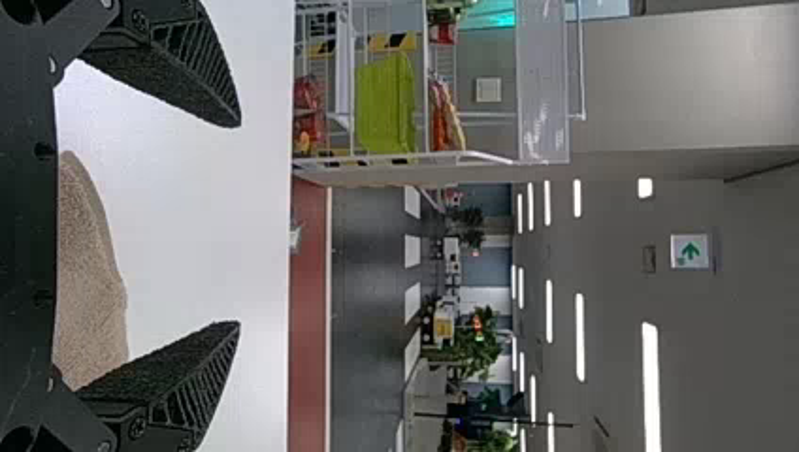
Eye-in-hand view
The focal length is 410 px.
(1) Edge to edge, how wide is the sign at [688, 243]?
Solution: approx. 0.8 ft
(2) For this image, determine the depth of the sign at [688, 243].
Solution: approx. 9.0 ft
